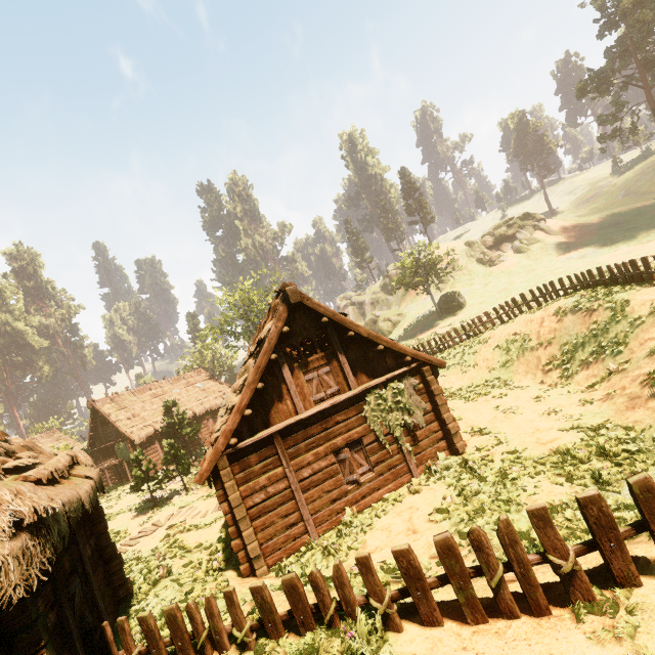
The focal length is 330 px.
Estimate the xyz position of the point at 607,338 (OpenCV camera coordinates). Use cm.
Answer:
(1190, 46, 1392)

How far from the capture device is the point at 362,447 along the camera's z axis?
11.3m

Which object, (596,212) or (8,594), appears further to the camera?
(596,212)

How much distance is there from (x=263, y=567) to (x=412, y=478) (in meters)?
5.22

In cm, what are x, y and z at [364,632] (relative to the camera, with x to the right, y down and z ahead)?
(51, 419, 449)

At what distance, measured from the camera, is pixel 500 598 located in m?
4.32

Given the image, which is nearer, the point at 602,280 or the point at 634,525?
the point at 634,525

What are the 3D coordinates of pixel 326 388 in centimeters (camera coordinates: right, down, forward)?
(-2, 216, 1161)

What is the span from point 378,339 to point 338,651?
27.9 ft

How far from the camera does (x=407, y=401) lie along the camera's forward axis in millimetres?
11875

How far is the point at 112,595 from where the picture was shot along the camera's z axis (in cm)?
888

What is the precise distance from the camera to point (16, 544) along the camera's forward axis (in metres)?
4.42

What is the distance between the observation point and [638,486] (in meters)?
3.97

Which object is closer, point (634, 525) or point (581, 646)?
point (581, 646)

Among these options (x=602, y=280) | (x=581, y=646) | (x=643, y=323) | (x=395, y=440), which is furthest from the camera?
(x=602, y=280)

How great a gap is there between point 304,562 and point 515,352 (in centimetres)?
1581

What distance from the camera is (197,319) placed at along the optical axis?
72.6 m

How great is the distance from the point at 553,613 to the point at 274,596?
489 centimetres

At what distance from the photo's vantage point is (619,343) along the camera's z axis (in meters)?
13.0

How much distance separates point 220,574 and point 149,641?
14.5 ft

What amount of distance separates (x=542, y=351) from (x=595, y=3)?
47.1 metres

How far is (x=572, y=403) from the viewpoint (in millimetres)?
12453

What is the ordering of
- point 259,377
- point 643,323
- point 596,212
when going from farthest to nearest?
point 596,212 > point 643,323 > point 259,377
